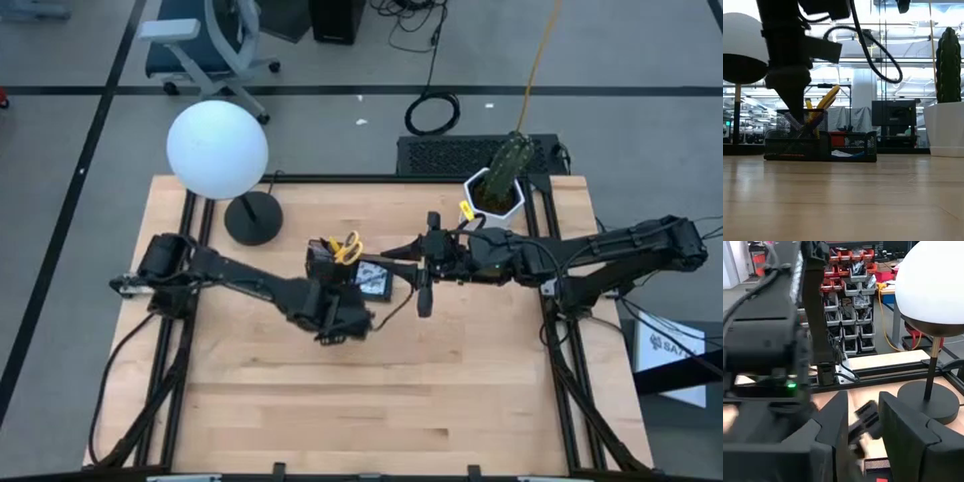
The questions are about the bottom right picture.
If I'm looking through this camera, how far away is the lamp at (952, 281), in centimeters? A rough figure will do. about 35 cm
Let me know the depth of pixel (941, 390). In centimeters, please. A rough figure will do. about 57 cm
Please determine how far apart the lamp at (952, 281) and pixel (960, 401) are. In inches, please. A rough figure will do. about 13 in
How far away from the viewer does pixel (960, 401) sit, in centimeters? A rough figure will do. about 55 cm
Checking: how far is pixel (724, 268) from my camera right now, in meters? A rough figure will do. about 5.00 m
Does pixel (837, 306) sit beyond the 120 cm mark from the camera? yes
